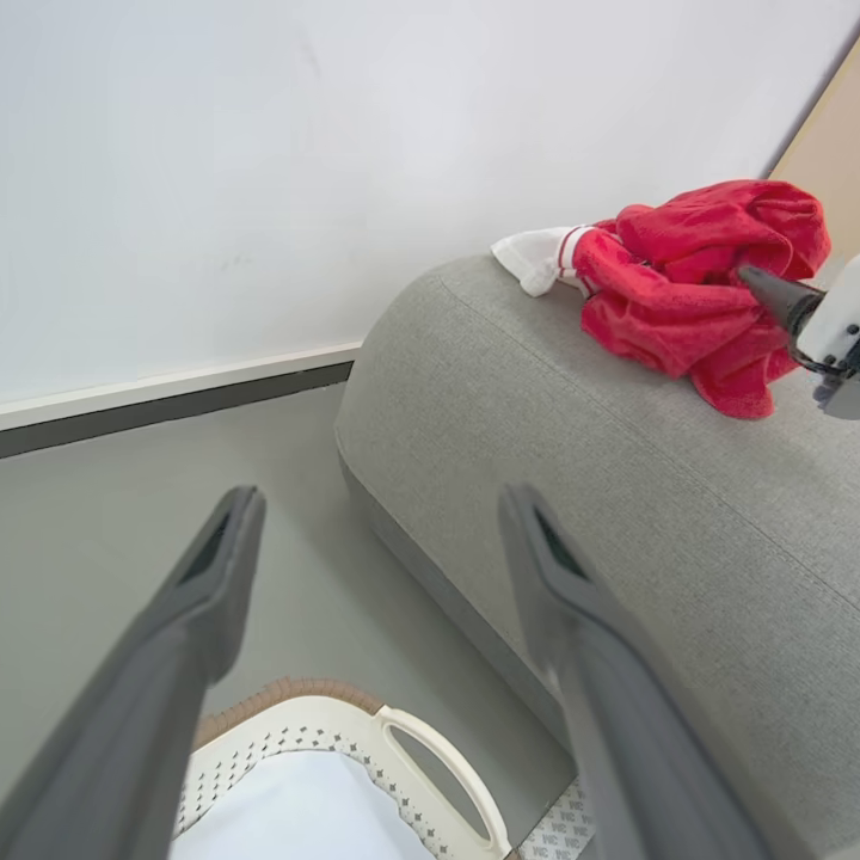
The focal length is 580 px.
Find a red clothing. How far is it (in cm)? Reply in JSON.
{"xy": [677, 318], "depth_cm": 41.3}
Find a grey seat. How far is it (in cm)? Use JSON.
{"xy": [810, 559], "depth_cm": 36.9}
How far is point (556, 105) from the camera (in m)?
0.83
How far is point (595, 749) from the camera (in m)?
0.07
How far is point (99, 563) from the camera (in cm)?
59.0
